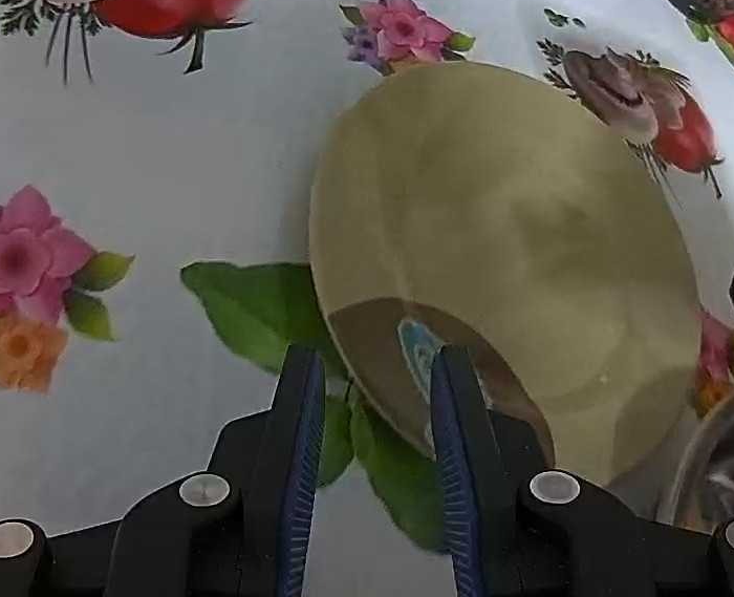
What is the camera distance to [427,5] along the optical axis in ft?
0.83

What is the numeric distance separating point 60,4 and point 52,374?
0.417ft

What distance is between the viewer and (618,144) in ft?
0.76

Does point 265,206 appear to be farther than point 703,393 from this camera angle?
No

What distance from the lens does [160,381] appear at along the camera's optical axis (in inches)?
6.41

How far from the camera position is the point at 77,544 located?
0.08m

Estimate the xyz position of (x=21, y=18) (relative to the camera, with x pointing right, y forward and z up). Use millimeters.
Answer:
(-118, 180, 90)

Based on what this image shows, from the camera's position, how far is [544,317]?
8.25 inches

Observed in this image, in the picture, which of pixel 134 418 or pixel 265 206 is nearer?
pixel 134 418

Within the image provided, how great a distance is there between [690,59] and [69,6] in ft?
1.07

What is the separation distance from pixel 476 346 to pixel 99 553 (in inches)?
5.29

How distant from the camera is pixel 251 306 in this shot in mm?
179

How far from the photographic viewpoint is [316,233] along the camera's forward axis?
17.2 centimetres

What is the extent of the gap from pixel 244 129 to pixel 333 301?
0.07 metres

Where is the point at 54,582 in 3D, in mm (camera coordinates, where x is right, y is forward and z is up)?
(-39, 70, -38)

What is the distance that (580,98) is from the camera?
0.876 feet

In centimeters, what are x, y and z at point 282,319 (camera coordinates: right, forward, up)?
(-2.4, 18.1, -0.6)

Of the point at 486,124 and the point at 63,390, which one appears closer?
the point at 63,390

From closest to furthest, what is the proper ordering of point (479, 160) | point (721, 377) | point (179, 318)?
point (179, 318) → point (479, 160) → point (721, 377)

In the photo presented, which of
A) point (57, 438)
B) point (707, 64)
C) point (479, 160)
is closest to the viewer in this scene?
point (57, 438)

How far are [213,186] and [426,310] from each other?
0.239 feet

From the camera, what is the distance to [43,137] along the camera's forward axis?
17.2cm

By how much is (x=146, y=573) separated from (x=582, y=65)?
0.28 meters
